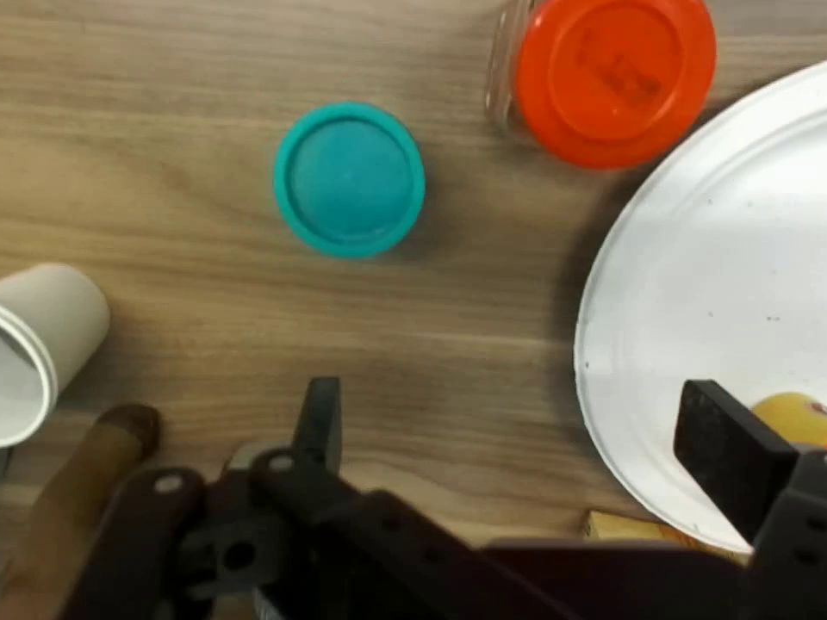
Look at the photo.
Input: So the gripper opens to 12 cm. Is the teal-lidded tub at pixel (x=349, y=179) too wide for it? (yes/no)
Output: no
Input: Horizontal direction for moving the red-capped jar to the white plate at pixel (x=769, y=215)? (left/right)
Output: right
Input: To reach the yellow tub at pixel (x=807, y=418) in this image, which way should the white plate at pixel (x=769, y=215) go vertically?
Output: down
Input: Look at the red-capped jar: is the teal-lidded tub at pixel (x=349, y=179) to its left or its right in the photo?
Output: left
